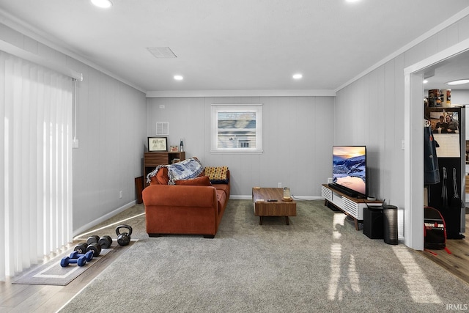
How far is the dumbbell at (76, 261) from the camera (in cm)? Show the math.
Edge pixels: (60, 262), (86, 261)
Real size ≈ 27.0 cm
Size in the image = √((86 − 60)² + (262 − 261)²) = 26 px
Focal length ≈ 230 px
Depth = focal length × real size ÷ size in the image = 230 × 27.0 ÷ 26 = 238.8 cm
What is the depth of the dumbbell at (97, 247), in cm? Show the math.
Edge pixels: (86, 242), (112, 242)
Real size ≈ 30.4 cm
Size in the image = 112 − 86 = 26 px
Depth = focal length × real size ÷ size in the image = 230 × 30.4 ÷ 26 = 268.9 cm
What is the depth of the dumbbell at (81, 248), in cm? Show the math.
Edge pixels: (74, 248), (86, 248)
Real size ≈ 13.9 cm
Size in the image = 86 − 74 = 12 px
Depth = focal length × real size ÷ size in the image = 230 × 13.9 ÷ 12 = 266.4 cm
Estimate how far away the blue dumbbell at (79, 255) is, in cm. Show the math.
Edge pixels: (69, 256), (93, 255)
Real size ≈ 26.0 cm
Size in the image = √((93 − 69)² + (256 − 255)²) = 24 px
Depth = focal length × real size ÷ size in the image = 230 × 26.0 ÷ 24 = 249.2 cm
